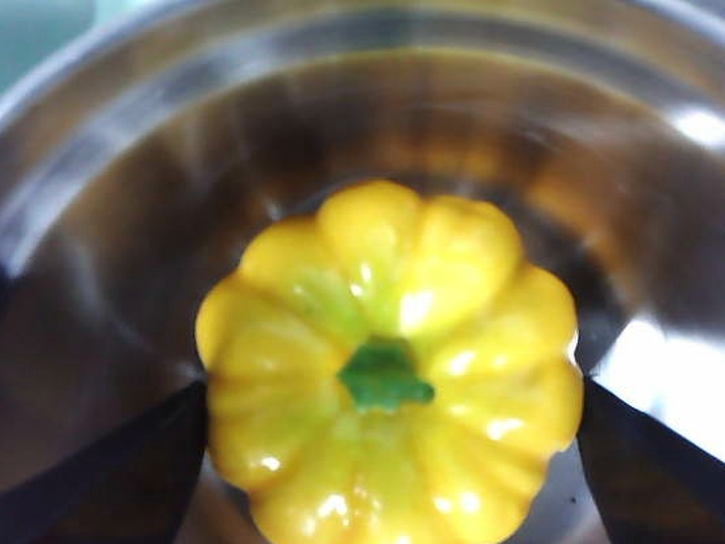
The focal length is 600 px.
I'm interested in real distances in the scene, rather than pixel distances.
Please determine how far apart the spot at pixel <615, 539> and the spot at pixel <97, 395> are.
9.7 cm.
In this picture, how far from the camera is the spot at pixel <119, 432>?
10.2 cm.
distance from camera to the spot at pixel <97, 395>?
11.7 cm.
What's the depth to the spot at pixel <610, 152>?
9.3 cm.
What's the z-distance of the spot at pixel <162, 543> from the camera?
10.6 cm.
